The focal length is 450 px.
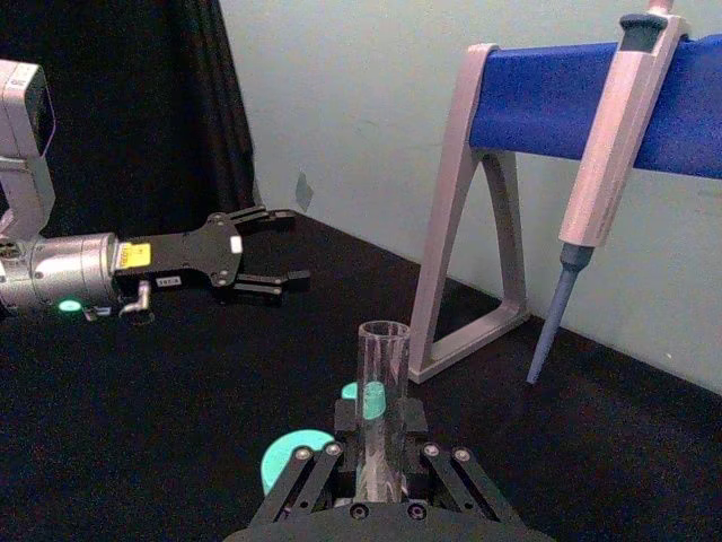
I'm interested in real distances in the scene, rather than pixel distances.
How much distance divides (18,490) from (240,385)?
0.566 feet

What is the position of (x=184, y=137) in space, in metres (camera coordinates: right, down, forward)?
(-0.359, -0.277, 0.912)

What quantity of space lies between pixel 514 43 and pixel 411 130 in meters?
0.171

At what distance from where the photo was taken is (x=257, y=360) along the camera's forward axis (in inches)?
17.38

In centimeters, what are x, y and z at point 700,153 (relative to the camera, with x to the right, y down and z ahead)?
(17.3, -6.0, 22.3)

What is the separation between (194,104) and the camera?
2.932 ft

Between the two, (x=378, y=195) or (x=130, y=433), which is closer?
(x=130, y=433)

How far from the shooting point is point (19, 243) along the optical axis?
304 millimetres

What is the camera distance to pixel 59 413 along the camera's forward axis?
0.390 meters

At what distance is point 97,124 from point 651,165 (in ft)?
2.908

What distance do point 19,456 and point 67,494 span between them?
2.77 inches

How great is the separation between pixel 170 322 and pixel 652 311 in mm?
497

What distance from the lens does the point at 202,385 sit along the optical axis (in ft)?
1.352

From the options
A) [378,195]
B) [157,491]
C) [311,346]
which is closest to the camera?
[157,491]

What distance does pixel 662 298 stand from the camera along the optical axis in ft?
1.246

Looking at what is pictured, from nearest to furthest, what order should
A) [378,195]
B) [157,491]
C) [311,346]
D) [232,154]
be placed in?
1. [157,491]
2. [311,346]
3. [378,195]
4. [232,154]

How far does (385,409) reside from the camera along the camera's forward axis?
0.139m

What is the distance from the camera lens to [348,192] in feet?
2.352

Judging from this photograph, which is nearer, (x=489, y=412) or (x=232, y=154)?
(x=489, y=412)

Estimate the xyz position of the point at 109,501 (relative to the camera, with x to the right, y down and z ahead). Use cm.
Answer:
(-17.2, 15.9, 30.4)

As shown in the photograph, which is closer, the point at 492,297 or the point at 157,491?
the point at 157,491

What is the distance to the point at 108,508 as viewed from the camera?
29.9cm

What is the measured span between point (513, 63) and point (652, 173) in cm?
15.5
